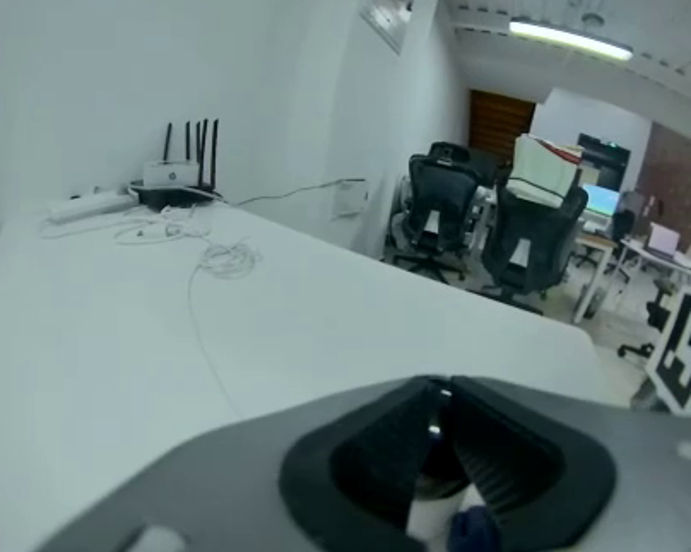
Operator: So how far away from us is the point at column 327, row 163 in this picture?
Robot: about 114cm
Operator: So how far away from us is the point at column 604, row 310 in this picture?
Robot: about 165cm
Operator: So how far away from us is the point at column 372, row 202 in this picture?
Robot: about 164cm
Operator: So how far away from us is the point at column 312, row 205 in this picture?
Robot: about 122cm
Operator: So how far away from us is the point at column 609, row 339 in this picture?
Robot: about 129cm
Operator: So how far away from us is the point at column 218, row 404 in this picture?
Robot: about 22cm
